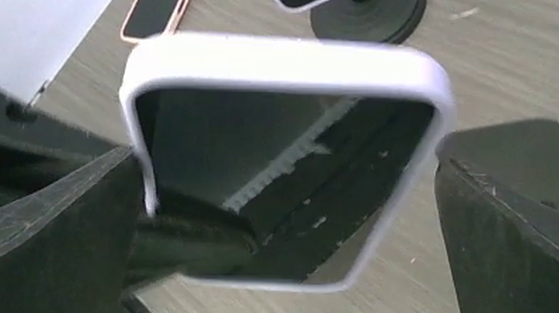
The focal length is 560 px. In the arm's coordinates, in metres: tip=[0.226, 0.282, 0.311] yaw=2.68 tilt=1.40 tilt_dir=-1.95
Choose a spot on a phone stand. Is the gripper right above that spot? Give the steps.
Phone stand: at (383, 12)
Where the gripper would land: (288, 169)
Error right in the picture ~ -0.040 m (measured in the arm's xy plane; from this camera angle, the point appears right of the landing spot)
Error up in the picture ~ 0.256 m
Picture right, in the arm's axes = (cos(yaw), sin(yaw)) = (cos(2.68), sin(2.68)) = (-0.895, 0.445)
Picture up, in the arm's axes = (-sin(yaw), cos(yaw)) = (-0.445, -0.895)
Move = error right * picture right + error up * picture up = -0.040 * (-0.895, 0.445) + 0.256 * (-0.445, -0.895) = (-0.078, -0.247) m
Target = tip + move = (0.226, 0.282) + (-0.078, -0.247) = (0.148, 0.035) m
Length of the move = sqrt((-0.078)**2 + (-0.247)**2) = 0.259 m
Lined up (within 0.02 m)? 0.259 >= 0.02, so no
